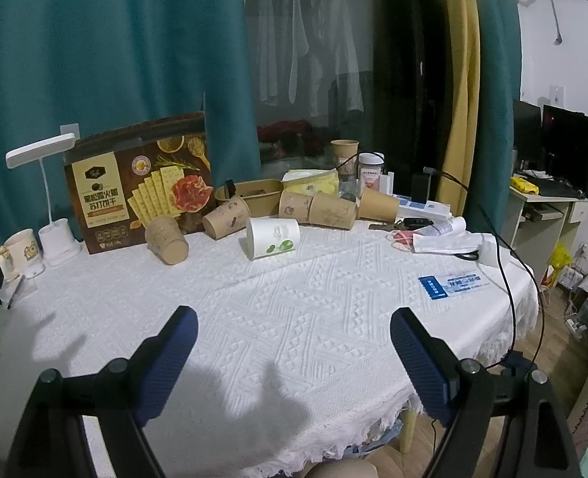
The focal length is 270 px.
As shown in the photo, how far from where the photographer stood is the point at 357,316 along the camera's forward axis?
1.111ft

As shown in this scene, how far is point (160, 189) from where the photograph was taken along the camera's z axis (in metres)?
0.512

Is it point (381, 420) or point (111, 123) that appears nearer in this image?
point (381, 420)

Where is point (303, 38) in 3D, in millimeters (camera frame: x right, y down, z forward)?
(45, -899, 989)

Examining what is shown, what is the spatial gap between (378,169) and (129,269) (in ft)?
1.996

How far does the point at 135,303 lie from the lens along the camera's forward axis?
0.369m

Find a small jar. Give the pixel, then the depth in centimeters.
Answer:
[371,170], 65.0 centimeters

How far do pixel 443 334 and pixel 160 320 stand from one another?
1.236ft

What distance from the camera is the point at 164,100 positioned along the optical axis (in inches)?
21.85

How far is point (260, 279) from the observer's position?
0.421 metres

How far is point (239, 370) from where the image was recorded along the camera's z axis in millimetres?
273

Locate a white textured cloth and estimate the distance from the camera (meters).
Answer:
[311, 291], 0.389 meters

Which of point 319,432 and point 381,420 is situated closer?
point 319,432

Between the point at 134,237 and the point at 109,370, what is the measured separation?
0.552 meters

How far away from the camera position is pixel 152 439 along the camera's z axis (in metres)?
0.184

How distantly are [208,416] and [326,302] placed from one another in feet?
0.706

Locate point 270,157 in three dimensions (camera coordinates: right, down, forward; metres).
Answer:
(-0.092, -0.313, 1.023)

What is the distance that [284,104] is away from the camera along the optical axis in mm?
1031

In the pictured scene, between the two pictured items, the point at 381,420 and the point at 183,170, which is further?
the point at 183,170

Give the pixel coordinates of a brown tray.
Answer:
(254, 193)

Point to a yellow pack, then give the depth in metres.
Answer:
(313, 182), 0.593 metres
